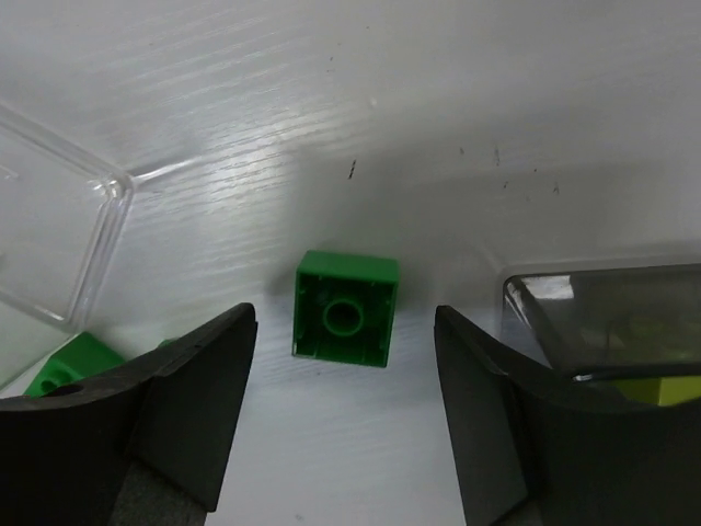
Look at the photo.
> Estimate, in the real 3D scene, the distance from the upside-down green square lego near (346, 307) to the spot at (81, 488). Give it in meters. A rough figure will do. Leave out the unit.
0.09
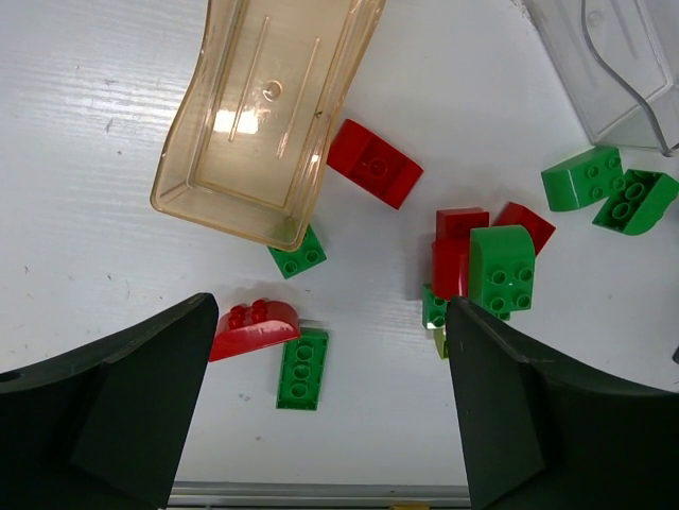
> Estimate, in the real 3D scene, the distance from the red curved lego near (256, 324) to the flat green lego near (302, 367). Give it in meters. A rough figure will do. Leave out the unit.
0.06
